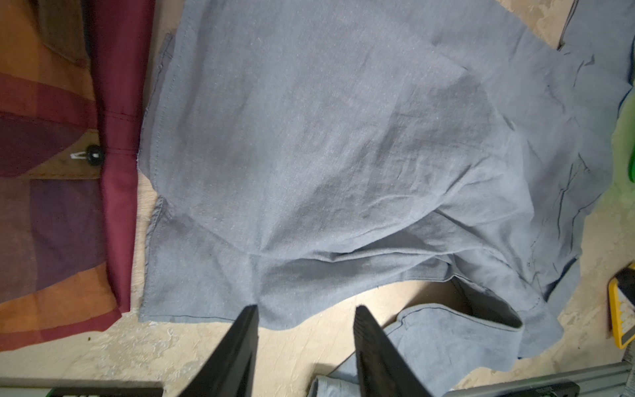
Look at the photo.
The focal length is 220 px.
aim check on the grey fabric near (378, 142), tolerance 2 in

No.

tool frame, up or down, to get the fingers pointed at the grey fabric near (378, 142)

Up.

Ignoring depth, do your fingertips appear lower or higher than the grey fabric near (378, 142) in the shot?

Lower.

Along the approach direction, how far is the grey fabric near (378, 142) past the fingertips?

5.8 in.

